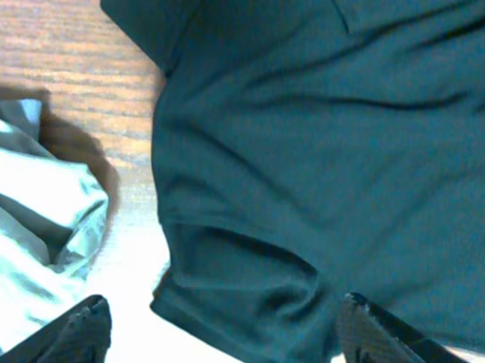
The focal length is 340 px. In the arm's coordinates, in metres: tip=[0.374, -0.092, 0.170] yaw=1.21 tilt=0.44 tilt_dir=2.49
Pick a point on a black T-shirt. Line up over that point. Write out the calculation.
Black T-shirt: at (357, 131)
Spot straight below the gripper: (193, 226)
Gap right in the image ≈ 0.134 m
Gap up in the image ≈ 0.077 m
Image right, in the arm's axes = (cos(yaw), sin(yaw)) = (cos(1.21), sin(1.21)) = (0.353, 0.936)
Image up, in the arm's axes = (-sin(yaw), cos(yaw)) = (-0.936, 0.353)
Move = gap right × image right + gap up × image up = 0.134 × (0.353, 0.936) + 0.077 × (-0.936, 0.353) = (-0.025, 0.153) m
Goal = tip + move = (0.374, -0.092) + (-0.025, 0.153) = (0.349, 0.061) m
Distance to move = √((-0.025)² + 0.153²) = 0.155 m
Lined up to begin with (within 0.02 m)? 0.155 ≥ 0.02, so no
